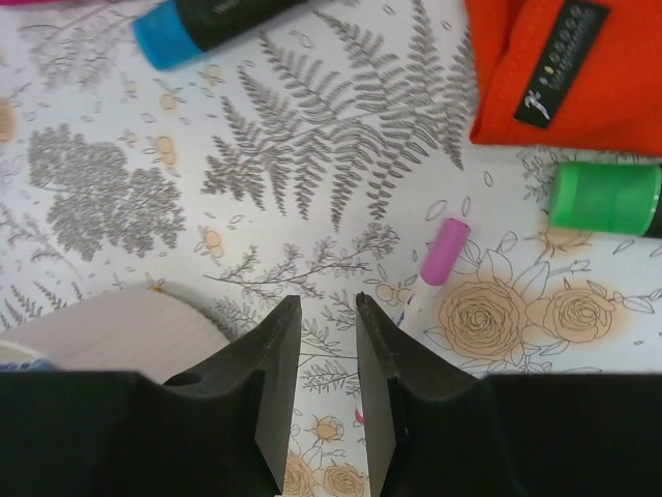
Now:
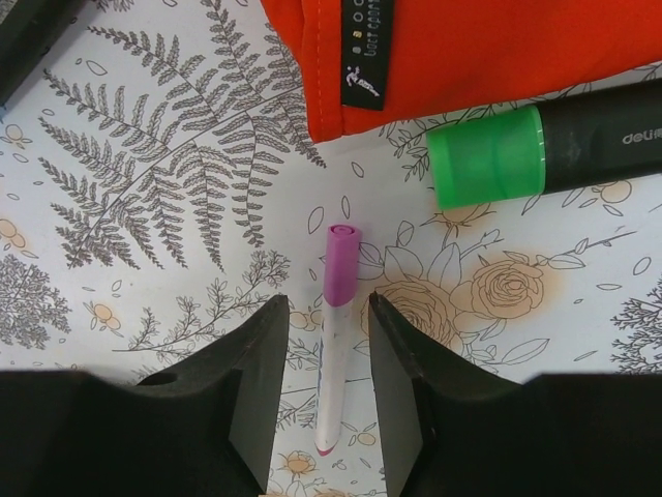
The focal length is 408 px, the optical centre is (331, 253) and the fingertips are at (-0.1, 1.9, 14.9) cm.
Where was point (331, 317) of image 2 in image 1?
[422, 294]
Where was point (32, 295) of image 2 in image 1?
[157, 207]
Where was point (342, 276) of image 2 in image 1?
[442, 264]
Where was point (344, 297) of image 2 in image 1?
[438, 281]
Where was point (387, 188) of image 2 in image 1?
[506, 201]
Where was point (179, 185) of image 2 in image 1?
[331, 150]
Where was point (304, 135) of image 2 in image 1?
[455, 138]
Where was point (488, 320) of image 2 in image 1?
[553, 338]
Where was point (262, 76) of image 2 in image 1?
[438, 84]
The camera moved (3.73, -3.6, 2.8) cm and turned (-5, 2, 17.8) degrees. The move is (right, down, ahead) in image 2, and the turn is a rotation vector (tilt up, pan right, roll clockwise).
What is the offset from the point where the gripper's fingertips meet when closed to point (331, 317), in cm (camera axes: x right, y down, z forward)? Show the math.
In image 1: (422, 294)
Lens distortion: small
With the camera's turn undone = (422, 294) rotated by (5, -2, -17.8) degrees = (410, 231)
Parallax in y = 231 - 317 = -86 px
Pixels from centre = 231 - 253 = -22 px
Depth = (focal length * move down - pixels from centre * move ahead) / parallax = (408 * (-3.6) - (-22) * 2.8) / (-86) = (-1468.8 - (-61.6)) / (-86) = -1407.2 / (-86) = 16.4 cm
Right of the camera = (x - centre x) * depth / focal length = (331 - 331) * 16.4 / 408 = 0.0 cm
Down from the camera = (y - centre y) * depth / focal length = (317 - 253) * 16.4 / 408 = 2.6 cm
Offset = (right, down, depth) - fingertips = (0.0, 2.6, 16.4) - (-0.1, 1.9, 14.9) = (0.1, 0.7, 1.5) cm
Between the fingers? maybe
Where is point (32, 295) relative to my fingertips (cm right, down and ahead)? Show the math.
In image 1: (157, 207)
Lens distortion: small
With the camera's turn undone = (157, 207) rotated by (5, -2, -17.8) degrees = (127, 229)
Parallax in x = 127 - 32 = 95 px
Pixels from centre = 127 - 331 = -204 px
Depth = (focal length * move right - pixels from centre * move ahead) / parallax = (408 * 3.73 - (-204) * 2.8) / 95 = (1521.84 - (-571.2)) / 95 = 2093.04 / 95 = 22.0 cm
Right of the camera ≈ -16.4 cm
Down from the camera ≈ 2.3 cm
Offset = (right, down, depth) - fingertips = (-16.4, 2.3, 22.0) - (-0.1, 1.9, 14.9) = (-16.3, 0.4, 7.1) cm
Between the fingers? no
